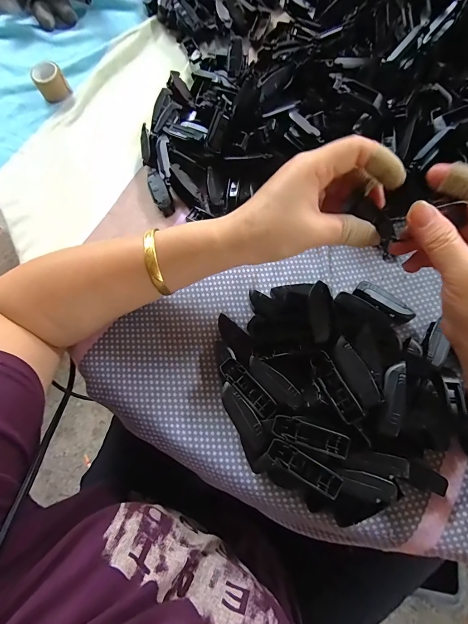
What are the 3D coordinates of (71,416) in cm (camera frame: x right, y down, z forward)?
(-53.5, 34.2, 106.1)

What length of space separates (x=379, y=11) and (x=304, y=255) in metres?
0.287

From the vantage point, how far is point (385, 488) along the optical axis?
234 millimetres

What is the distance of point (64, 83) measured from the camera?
386mm

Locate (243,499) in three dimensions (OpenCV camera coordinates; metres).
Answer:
(0.008, 0.162, 0.278)

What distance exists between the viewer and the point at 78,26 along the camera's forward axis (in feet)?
1.399

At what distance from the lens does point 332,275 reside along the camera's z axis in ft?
1.039

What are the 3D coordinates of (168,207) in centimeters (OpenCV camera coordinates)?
(-6.7, -10.6, 32.9)

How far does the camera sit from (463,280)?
0.194m

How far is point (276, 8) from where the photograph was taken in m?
0.421

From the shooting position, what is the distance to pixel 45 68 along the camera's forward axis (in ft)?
1.254

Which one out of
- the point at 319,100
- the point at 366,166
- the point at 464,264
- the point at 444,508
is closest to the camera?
the point at 464,264

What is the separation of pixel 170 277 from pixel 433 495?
27.3 centimetres

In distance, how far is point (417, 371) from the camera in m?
0.273

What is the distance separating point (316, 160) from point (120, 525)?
296 mm

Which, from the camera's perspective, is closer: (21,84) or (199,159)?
(199,159)

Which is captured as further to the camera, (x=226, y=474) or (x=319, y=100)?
(x=319, y=100)

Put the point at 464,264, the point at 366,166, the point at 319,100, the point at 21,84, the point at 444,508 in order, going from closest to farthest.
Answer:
the point at 464,264, the point at 366,166, the point at 444,508, the point at 319,100, the point at 21,84

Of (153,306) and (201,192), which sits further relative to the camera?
(201,192)

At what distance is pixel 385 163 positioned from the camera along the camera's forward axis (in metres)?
0.210

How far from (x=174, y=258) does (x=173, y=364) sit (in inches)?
4.19

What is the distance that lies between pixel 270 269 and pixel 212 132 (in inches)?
5.91

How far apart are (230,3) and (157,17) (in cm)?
9.7
